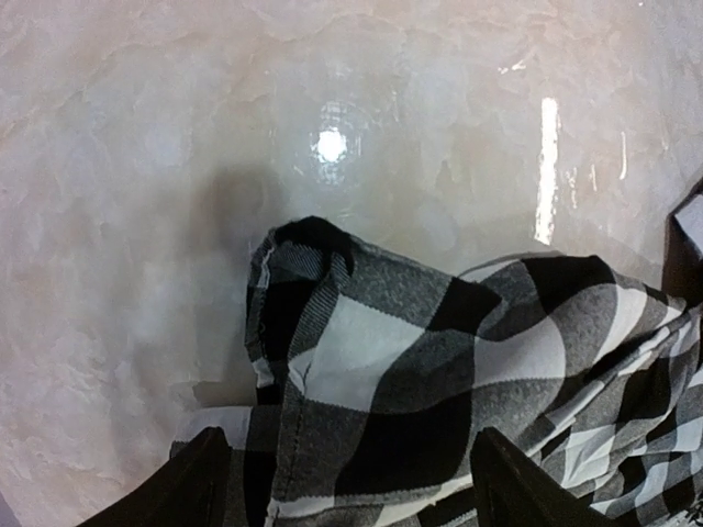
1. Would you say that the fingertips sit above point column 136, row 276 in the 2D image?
Nope
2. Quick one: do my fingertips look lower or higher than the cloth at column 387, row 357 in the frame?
Lower
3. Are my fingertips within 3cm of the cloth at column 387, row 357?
Nope
